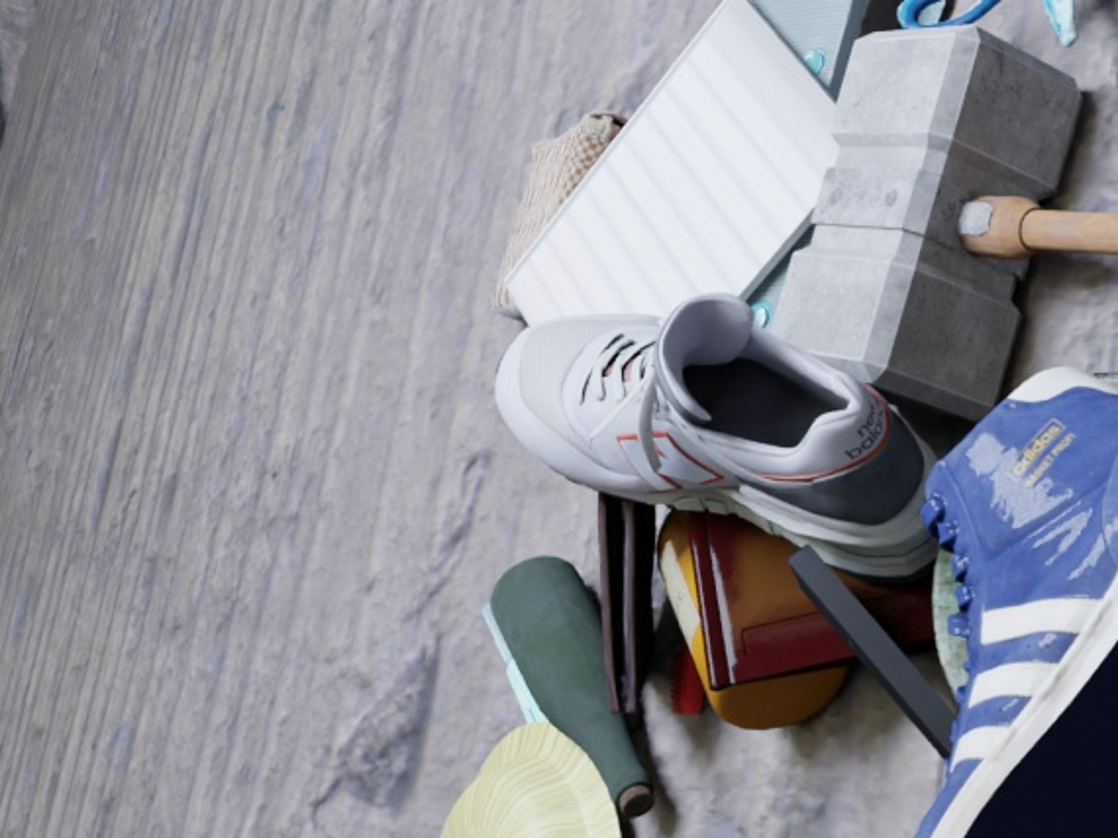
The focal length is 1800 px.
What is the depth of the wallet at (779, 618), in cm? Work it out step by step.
Opposite edges: (664, 582), (930, 569)
Actual size ≈ 12.0 cm
Size in the image = √((930 - 664)² + (582 - 569)²) = 266 px
Distance from the camera = focal length · actual size / size in the image = 1800 · 12.0 / 266 = 81.2 cm
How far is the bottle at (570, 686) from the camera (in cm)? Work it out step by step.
Opposite edges: (529, 558), (624, 817)
Actual size ≈ 14.9 cm
Size in the image = √((624 - 529)² + (817 - 558)²) = 276 px
Distance from the camera = focal length · actual size / size in the image = 1800 · 14.9 / 276 = 97.2 cm
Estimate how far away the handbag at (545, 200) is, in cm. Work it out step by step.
Opposite edges: (606, 111), (497, 310)
Actual size ≈ 13.9 cm
Size in the image = √((606 - 497)² + (310 - 111)²) = 227 px
Distance from the camera = focal length · actual size / size in the image = 1800 · 13.9 / 227 = 110.2 cm
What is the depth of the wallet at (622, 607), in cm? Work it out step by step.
Opposite edges: (626, 500), (626, 717)
Actual size ≈ 11.1 cm
Size in the image = 717 - 500 = 217 px
Distance from the camera = focal length · actual size / size in the image = 1800 · 11.1 / 217 = 92.1 cm
